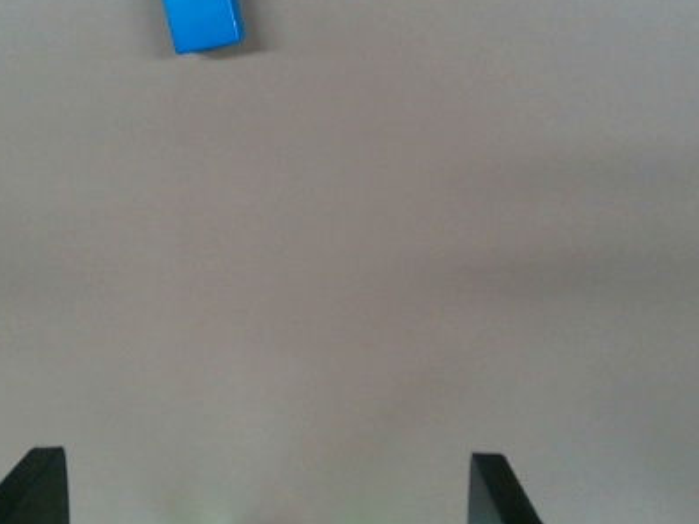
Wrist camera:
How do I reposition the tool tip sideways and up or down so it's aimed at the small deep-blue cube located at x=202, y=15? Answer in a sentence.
Shift 0.073 metres left and 0.169 metres up.
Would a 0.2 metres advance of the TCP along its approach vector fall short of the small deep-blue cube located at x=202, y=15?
Yes.
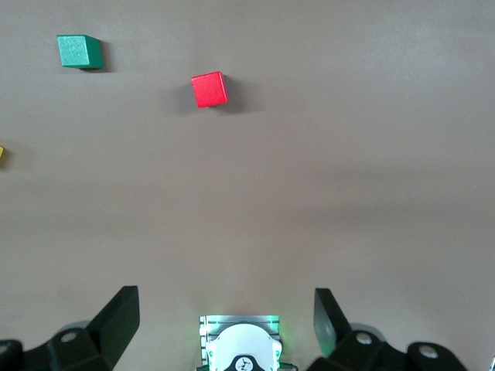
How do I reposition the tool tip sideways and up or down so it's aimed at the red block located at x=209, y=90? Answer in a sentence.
Shift 0.054 metres left and 0.184 metres up.
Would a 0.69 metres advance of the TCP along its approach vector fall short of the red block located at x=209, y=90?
No.
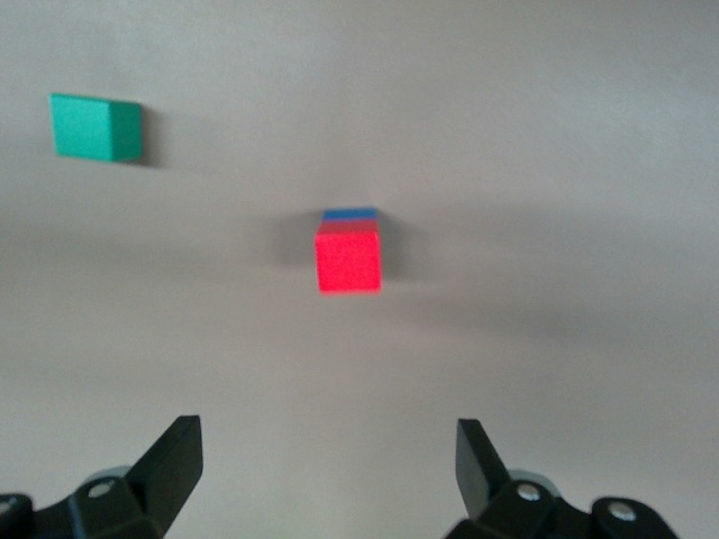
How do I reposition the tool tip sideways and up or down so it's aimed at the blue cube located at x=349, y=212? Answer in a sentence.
Shift 0.002 metres right and 0.086 metres up.
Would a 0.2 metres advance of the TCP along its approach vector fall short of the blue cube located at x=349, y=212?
Yes.
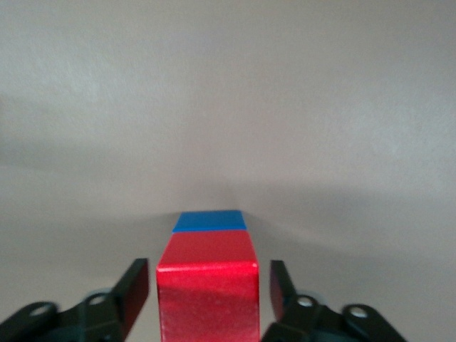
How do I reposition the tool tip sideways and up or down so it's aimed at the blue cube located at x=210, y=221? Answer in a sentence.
Shift 0.002 metres left and 0.022 metres up.
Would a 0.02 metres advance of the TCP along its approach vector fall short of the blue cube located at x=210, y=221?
Yes.
